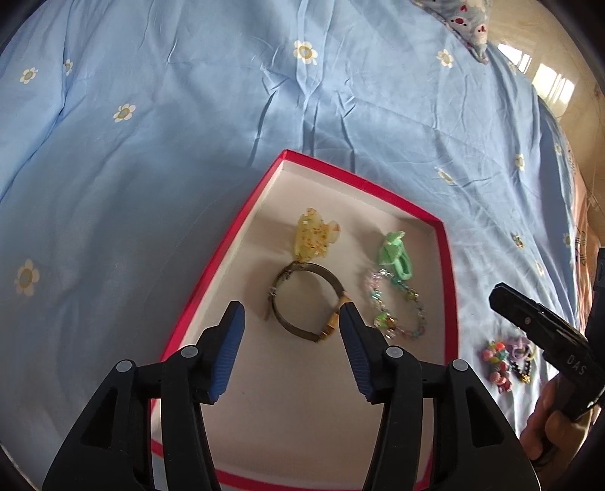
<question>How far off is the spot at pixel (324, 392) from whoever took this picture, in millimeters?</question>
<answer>139</answer>
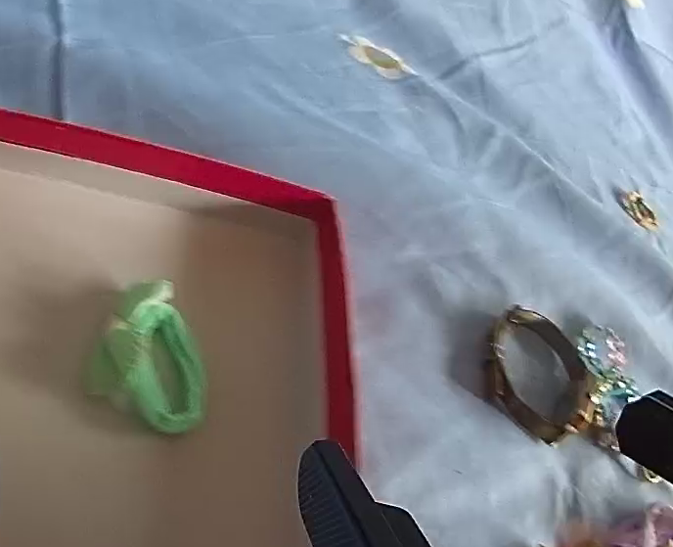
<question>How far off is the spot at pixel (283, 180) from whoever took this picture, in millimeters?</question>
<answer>263</answer>
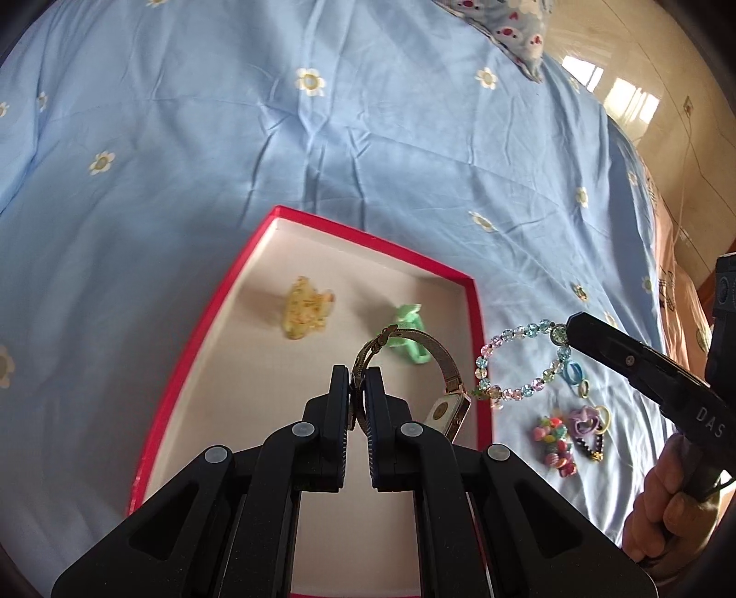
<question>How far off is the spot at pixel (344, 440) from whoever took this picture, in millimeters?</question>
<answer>79</answer>
